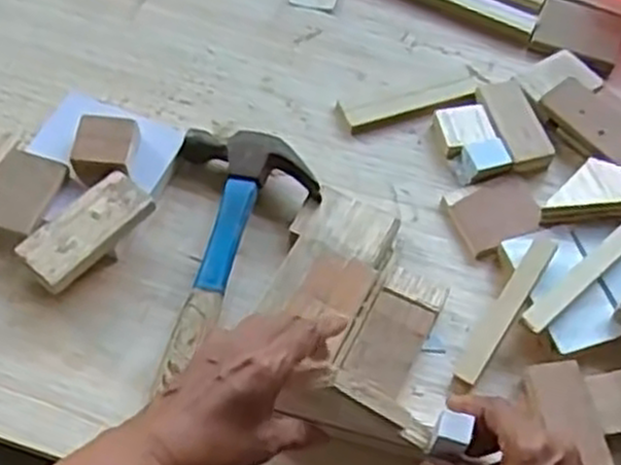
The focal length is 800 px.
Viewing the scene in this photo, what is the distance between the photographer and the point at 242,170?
0.583m

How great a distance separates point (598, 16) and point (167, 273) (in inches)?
16.85

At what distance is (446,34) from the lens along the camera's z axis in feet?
2.287

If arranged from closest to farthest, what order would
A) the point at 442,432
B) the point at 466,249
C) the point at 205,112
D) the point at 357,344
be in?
the point at 442,432, the point at 357,344, the point at 466,249, the point at 205,112

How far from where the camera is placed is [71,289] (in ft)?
1.803

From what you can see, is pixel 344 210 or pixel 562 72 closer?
pixel 344 210

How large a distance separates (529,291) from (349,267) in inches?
4.84

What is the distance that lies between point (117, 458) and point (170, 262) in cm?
20.9

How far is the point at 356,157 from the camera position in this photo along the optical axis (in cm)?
62.5

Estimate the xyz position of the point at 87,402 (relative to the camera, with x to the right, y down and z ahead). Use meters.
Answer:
(-0.142, 0.108, 0.514)

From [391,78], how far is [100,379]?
1.087ft

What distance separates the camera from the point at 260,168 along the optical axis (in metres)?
0.581

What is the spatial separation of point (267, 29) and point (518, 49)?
21.6cm

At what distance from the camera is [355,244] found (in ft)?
1.849

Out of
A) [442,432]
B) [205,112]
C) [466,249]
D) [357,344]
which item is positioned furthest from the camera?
[205,112]

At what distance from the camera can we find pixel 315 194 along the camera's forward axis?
0.582 meters

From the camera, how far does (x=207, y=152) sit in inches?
23.78

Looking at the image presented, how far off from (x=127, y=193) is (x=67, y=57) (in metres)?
0.182

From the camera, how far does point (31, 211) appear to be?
0.552 metres

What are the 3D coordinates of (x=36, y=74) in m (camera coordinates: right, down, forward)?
(-0.224, -0.130, 0.666)

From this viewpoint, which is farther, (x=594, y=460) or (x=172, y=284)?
(x=172, y=284)

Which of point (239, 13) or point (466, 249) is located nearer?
point (466, 249)

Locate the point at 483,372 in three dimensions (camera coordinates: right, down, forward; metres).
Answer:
(0.114, 0.093, 0.528)
